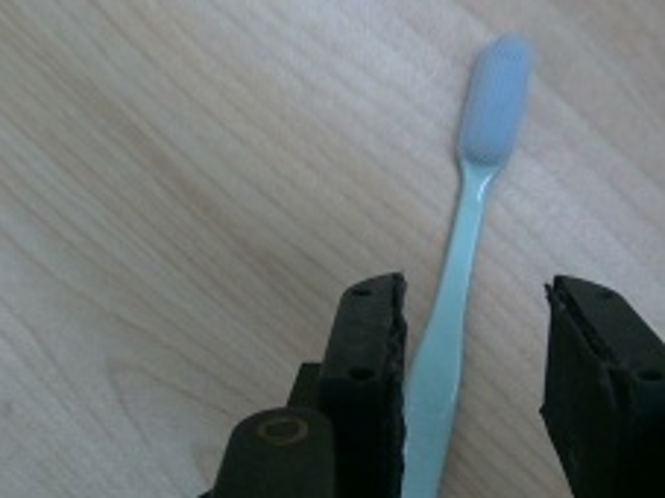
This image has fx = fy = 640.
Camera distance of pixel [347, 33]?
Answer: Roughly 146 millimetres.
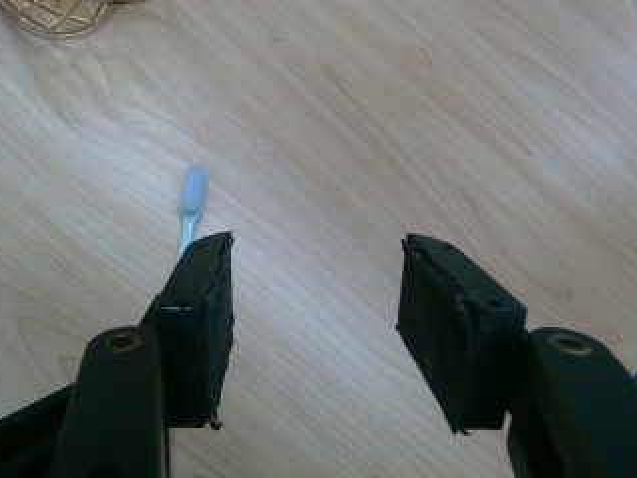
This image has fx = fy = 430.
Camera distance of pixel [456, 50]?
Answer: Roughly 306 millimetres.
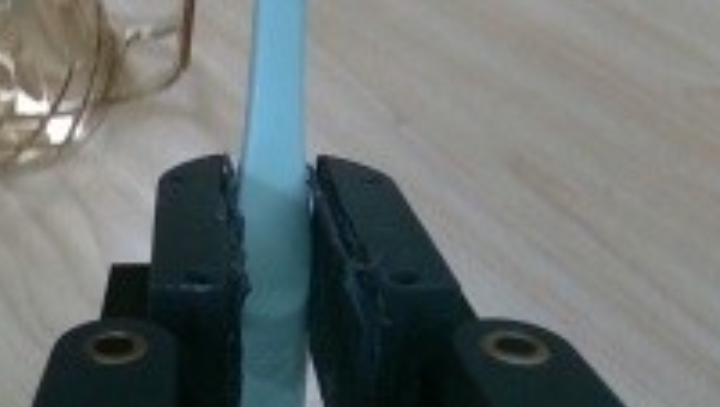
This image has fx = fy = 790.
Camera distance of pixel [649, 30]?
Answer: Roughly 278 millimetres.
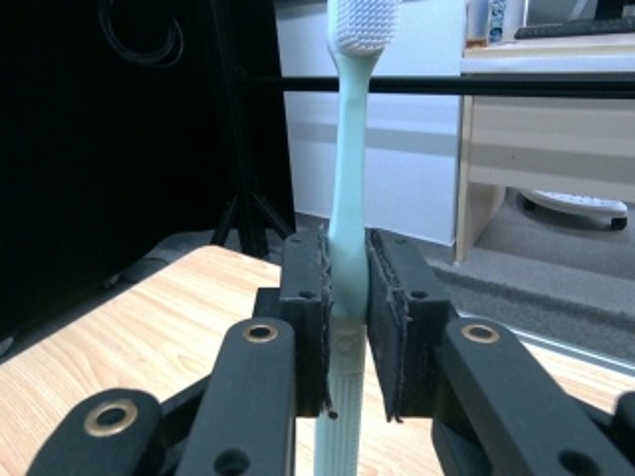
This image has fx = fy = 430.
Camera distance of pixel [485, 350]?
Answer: Roughly 67 millimetres.
